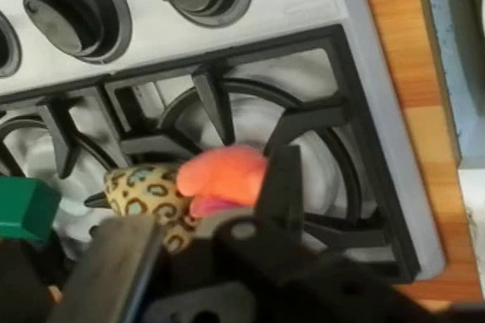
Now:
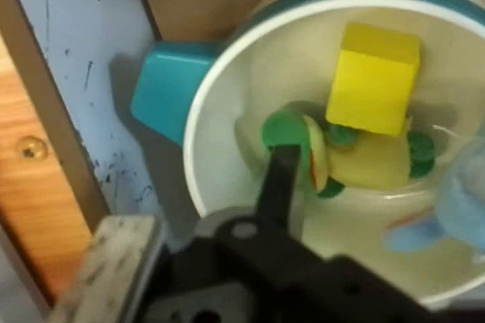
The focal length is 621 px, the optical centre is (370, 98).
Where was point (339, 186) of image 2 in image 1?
out of view
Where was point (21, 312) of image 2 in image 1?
[380, 83]
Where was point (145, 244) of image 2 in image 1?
on the gripper
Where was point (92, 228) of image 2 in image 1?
[426, 32]
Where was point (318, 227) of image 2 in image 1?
out of view
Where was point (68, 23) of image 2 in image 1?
out of view
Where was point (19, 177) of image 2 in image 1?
out of view
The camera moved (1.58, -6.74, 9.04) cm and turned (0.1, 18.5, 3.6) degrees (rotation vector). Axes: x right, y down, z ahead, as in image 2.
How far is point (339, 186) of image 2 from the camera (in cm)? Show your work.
Same point in image 1: out of view, so can't triangulate
Estimated depth ≈ 25.9 cm
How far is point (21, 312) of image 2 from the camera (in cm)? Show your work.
Same point in image 1: (380, 83)
Lens distortion: small
With the camera's turn undone = (380, 83) rotated by (-0.1, -18.5, -3.6) degrees = (172, 89)
Disparity in y = 89 − 312 = -223 px
Pixels from centre = 89 − 98 = -9 px
Depth = (focal length × move down − pixels from centre × move ahead) / disparity = (621 × (-6.74) − (-9) × 9.04) / (-223) = (-4185.54 − (-81.36)) / (-223) = -4104.18 / (-223) = 18.4 cm
